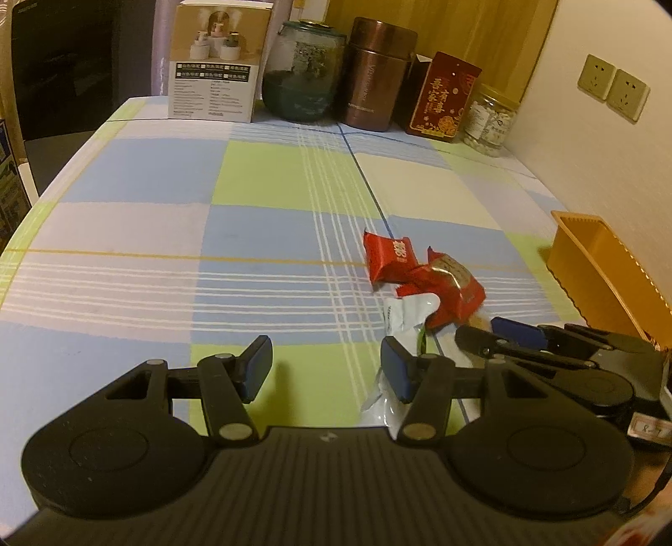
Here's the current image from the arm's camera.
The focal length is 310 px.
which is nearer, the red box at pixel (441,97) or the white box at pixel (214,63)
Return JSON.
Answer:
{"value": "white box"}
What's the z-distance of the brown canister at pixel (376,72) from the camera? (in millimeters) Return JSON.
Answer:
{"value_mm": 430}
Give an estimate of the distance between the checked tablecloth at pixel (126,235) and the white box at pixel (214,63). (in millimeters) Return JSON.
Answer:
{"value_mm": 281}
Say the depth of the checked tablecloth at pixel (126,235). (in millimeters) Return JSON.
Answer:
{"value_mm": 230}
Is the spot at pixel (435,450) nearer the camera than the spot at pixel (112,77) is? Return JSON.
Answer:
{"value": true}
